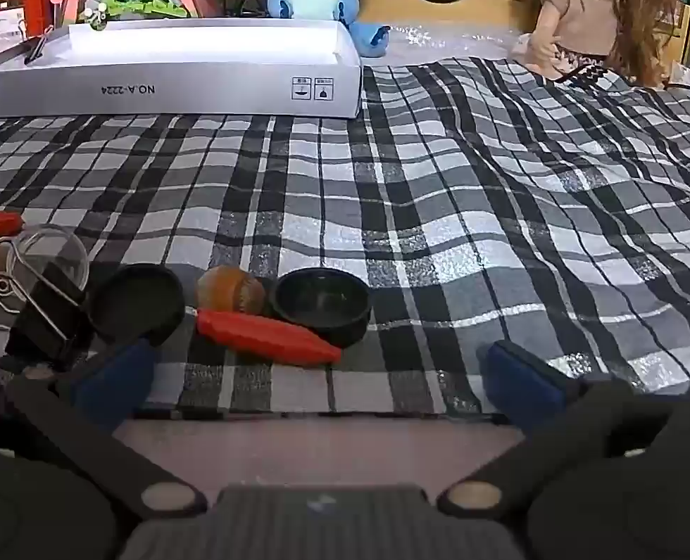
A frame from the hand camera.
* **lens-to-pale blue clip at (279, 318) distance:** not in frame
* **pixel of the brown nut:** (231, 289)
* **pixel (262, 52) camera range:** 46.2 cm
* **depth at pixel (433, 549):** 5.0 cm
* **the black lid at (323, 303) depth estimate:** 17.8 cm
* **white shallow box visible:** yep
